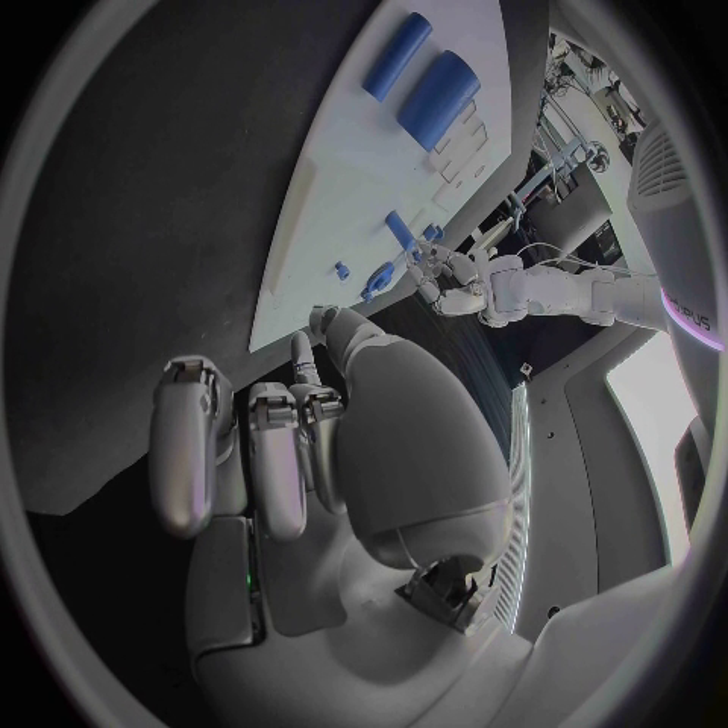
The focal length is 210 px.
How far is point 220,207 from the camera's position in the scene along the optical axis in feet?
0.29

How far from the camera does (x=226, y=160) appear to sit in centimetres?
7.0

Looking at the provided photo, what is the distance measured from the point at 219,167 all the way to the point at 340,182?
0.08m

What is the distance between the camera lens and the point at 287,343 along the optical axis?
0.32 meters

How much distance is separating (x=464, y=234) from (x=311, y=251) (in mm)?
645

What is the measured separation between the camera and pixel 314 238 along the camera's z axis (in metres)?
0.15

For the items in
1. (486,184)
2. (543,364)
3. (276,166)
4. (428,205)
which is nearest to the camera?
(276,166)

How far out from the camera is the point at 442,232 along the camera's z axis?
1.075 feet

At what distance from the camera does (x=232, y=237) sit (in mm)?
113

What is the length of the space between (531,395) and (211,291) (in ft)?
12.14

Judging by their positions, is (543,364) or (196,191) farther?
(543,364)

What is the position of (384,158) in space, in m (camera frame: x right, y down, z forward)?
(0.021, -0.135, 0.135)

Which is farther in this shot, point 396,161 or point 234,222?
point 396,161

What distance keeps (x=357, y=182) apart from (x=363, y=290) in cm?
23.4

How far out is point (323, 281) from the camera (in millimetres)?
215

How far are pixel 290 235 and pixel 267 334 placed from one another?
0.14 m

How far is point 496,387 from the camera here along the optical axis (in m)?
2.33

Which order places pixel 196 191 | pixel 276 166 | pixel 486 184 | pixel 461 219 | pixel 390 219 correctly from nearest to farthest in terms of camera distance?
pixel 196 191 < pixel 276 166 < pixel 390 219 < pixel 486 184 < pixel 461 219

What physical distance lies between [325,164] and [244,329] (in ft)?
0.53

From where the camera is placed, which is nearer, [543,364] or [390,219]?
[390,219]

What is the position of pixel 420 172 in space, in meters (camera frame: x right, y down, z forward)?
(0.067, -0.167, 0.180)

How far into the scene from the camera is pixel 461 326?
211.1cm

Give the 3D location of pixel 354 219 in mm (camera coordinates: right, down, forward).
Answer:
(-5, -107, 171)
